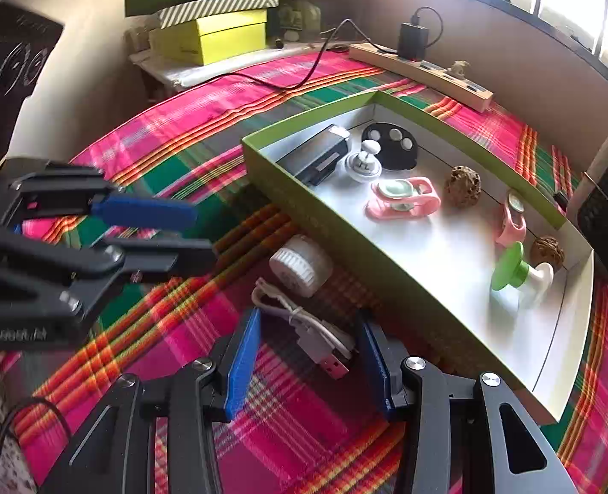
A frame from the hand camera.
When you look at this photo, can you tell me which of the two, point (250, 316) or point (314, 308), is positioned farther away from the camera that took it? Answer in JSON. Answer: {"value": "point (314, 308)"}
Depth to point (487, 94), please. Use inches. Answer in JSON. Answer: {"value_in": 11.1}
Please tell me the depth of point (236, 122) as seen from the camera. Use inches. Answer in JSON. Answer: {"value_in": 9.1}
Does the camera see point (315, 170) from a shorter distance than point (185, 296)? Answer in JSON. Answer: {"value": false}
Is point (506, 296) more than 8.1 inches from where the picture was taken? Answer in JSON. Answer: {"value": false}
